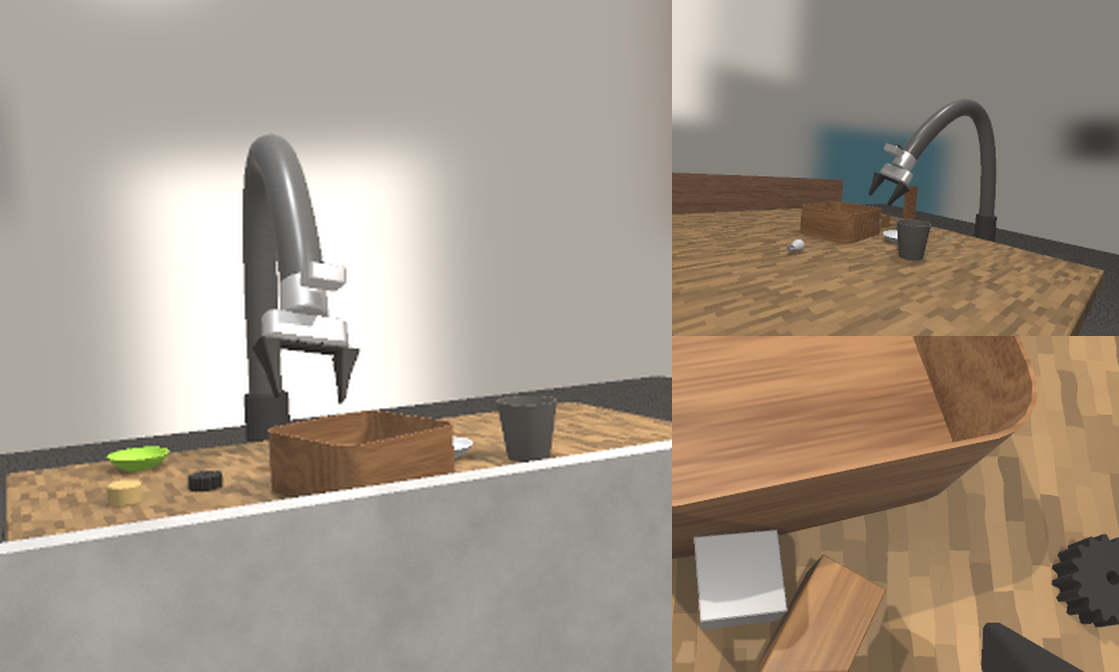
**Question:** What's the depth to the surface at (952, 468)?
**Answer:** Roughly 22.6 centimetres

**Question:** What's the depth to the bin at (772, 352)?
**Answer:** Roughly 26.5 centimetres

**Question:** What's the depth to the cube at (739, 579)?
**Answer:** Roughly 19.6 centimetres

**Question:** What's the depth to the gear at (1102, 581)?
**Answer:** Roughly 26.8 centimetres

